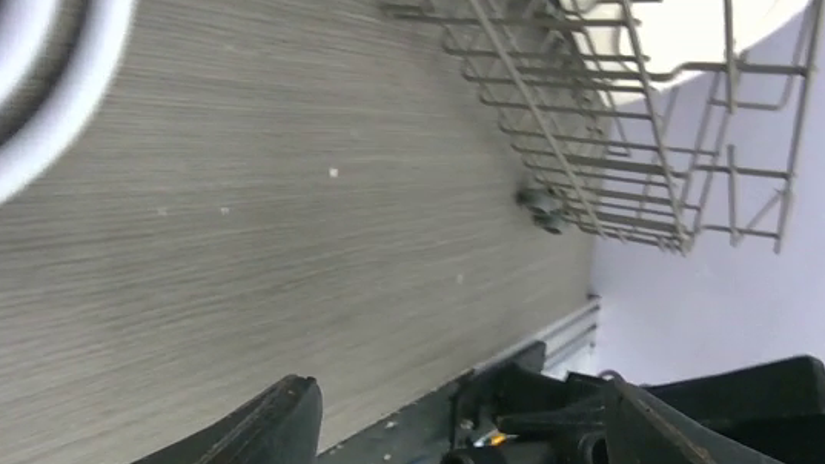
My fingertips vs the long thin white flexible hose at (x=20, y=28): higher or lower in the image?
Lower

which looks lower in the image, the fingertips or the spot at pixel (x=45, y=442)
The spot at pixel (x=45, y=442)

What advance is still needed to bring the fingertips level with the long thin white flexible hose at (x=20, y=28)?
Around 12.1 centimeters

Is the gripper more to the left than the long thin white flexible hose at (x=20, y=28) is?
No

